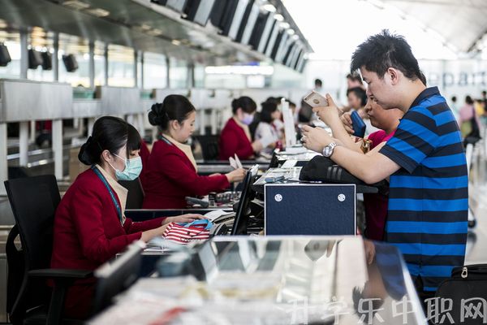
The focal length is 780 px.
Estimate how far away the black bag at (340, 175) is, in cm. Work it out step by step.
Endpoints: (302, 167), (388, 183)
Real size ≈ 33.4 cm
Size in the image = √((388 - 302)² + (183 - 167)²) = 87 px
Depth = focal length · real size / size in the image = 780 · 33.4 / 87 = 299.4 cm
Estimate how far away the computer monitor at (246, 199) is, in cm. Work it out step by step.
Endpoints: (253, 165), (238, 234)
Real size ≈ 29.8 cm
Size in the image = √((253 - 238)² + (234 - 165)²) = 71 px
Depth = focal length · real size / size in the image = 780 · 29.8 / 71 = 327.4 cm
